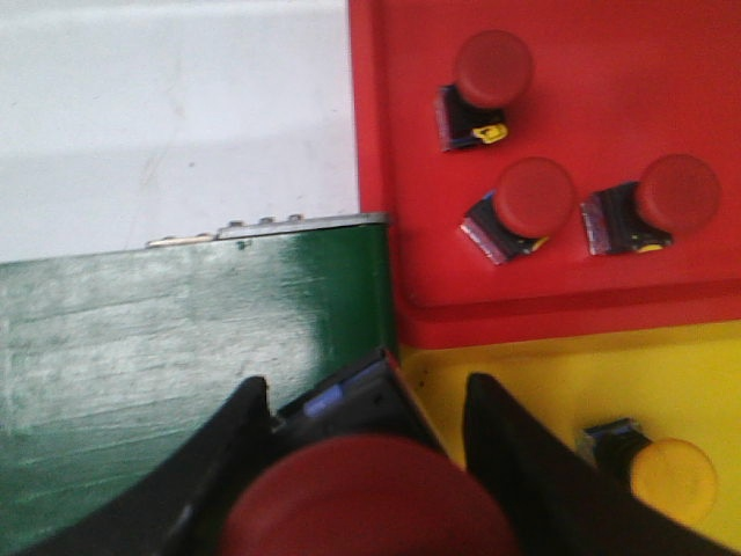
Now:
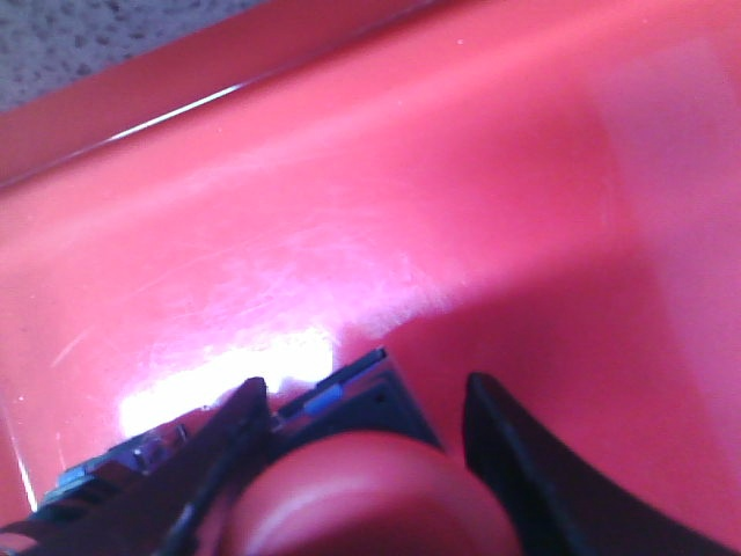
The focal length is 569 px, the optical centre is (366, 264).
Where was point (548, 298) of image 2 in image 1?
[656, 88]
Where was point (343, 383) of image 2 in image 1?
on the gripper
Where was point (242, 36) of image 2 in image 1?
out of view
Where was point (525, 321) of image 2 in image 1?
[644, 95]
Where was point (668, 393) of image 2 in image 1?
[696, 138]
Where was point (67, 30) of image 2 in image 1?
out of view
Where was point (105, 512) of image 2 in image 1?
on the gripper
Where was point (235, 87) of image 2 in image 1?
out of view
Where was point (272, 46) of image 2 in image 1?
out of view
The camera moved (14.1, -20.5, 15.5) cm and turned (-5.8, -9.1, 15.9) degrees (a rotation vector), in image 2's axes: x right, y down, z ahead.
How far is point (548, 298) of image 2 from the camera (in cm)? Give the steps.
Match in image 1: (656, 88)
Lens distortion: small
Without the rotation = (656, 88) rotated by (5.8, 9.1, -15.9) degrees = (718, -96)
Parallax in y = -96 − 298 = -394 px
Pixels from centre = -96 − 264 = -360 px
Depth = (focal length × move down − pixels from centre × move ahead) / parallax = (569 × (-20.5) − (-360) × 15.5) / (-394) = (-11664.5 − (-5580)) / (-394) = -6084.5 / (-394) = 15.4 cm
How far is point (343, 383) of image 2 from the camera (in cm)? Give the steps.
Match in image 1: it moves with the camera, so can't triangulate
Depth ≈ 10.9 cm
